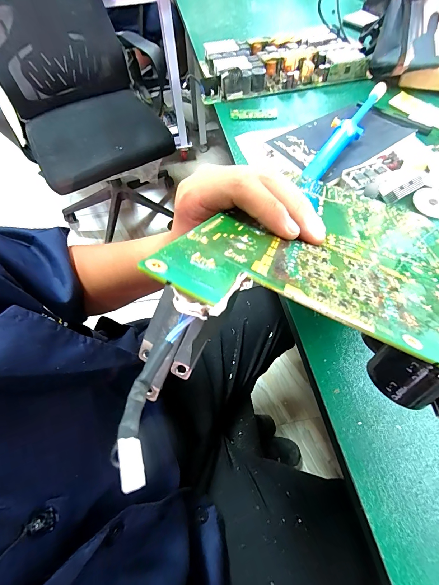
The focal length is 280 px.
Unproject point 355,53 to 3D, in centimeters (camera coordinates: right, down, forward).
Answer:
(29.9, -52.4, 64.7)

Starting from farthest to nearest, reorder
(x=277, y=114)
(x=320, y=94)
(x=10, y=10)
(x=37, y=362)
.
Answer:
(x=10, y=10) → (x=320, y=94) → (x=277, y=114) → (x=37, y=362)

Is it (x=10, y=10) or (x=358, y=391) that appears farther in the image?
(x=10, y=10)

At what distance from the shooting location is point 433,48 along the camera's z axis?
21.86 inches

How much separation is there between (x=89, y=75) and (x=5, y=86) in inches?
12.90

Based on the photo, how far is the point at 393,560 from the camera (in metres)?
0.207

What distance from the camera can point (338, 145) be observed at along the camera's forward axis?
44.5cm

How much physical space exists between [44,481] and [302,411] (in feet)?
3.150

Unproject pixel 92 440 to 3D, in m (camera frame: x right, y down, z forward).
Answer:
(-0.120, 0.140, 0.253)

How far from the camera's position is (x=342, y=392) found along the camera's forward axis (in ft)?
0.907

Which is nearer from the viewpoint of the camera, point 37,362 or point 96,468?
point 37,362

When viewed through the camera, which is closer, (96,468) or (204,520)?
(96,468)

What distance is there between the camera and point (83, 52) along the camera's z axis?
45.63 inches

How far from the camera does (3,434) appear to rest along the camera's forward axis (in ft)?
0.579

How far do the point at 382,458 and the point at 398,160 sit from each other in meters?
0.422

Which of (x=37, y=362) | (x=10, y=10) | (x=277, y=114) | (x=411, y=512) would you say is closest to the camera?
(x=37, y=362)

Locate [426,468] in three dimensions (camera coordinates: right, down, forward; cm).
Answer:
(17.8, 15.4, 24.0)

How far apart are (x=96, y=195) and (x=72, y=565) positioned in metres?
1.538

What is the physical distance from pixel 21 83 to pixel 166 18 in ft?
2.129

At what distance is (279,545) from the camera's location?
1.200 feet

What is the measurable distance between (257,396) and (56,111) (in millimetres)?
1457

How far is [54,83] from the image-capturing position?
46.23 inches

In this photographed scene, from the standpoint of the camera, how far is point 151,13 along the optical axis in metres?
1.640
